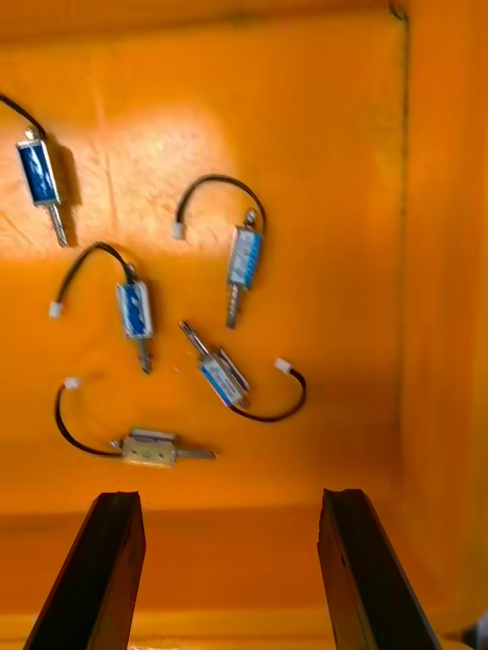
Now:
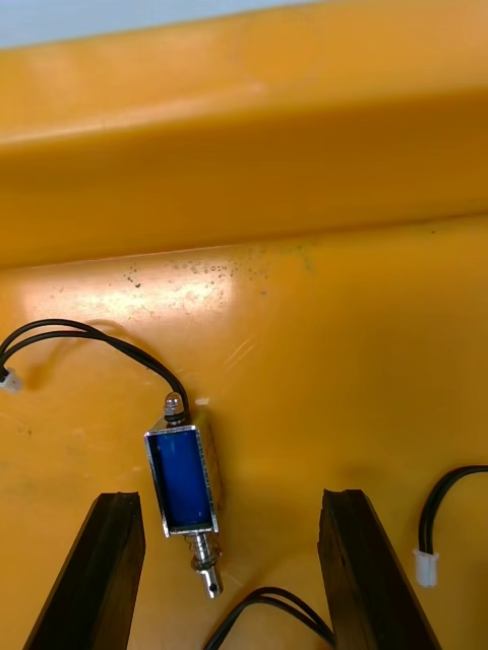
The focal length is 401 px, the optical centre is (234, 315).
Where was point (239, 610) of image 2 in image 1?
[81, 259]
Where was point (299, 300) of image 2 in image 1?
[110, 76]
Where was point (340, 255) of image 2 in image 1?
[133, 47]
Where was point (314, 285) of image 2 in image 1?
[118, 67]
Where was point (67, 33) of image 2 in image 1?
out of view
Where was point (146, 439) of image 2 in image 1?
[17, 150]
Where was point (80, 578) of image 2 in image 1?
on the gripper
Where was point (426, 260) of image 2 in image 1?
[184, 51]
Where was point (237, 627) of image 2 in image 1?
[82, 272]
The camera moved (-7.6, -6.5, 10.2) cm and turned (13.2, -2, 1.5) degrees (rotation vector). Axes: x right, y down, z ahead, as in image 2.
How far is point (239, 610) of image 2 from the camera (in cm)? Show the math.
Same point in image 1: (81, 259)
Lens distortion: too large to triangulate
Depth by eye ≈ 11.6 cm
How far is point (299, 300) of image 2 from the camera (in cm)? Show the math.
Same point in image 1: (110, 76)
Lens distortion: small
Without the rotation = (110, 76) rotated by (-13.2, 2, -1.5) degrees = (132, 192)
Parallax in x = 132 − 299 = -167 px
Pixels from centre = 132 − 234 = -102 px
Depth = (focal length × move right − pixels from centre × move ahead) ÷ parallax = (401 × (-7.6) − (-102) × 10.2) ÷ (-167) = (-3047.6 − (-1040.4)) ÷ (-167) = -2007.2 ÷ (-167) = 12.0 cm
